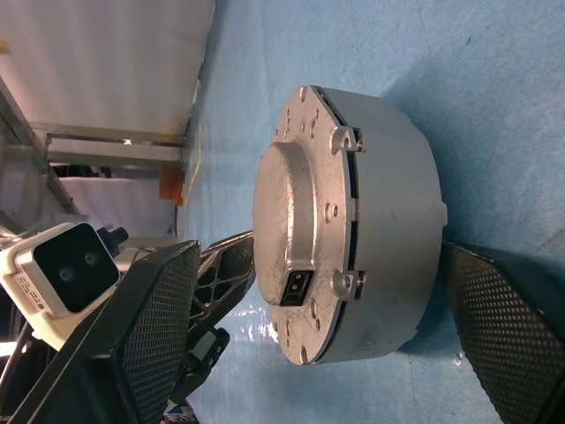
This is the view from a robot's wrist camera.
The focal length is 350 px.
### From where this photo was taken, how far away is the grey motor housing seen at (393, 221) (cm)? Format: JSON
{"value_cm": 8.5}

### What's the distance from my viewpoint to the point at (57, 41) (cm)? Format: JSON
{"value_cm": 70.1}

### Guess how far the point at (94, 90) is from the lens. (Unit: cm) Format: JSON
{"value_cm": 85.1}

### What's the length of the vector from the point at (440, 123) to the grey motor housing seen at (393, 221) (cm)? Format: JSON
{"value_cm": 4.3}

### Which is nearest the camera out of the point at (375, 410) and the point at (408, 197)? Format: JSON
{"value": "point at (408, 197)"}

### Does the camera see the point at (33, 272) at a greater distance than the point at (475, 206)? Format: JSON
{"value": true}

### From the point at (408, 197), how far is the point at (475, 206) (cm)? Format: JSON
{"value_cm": 2.3}

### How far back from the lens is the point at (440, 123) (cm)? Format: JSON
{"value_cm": 10.7}

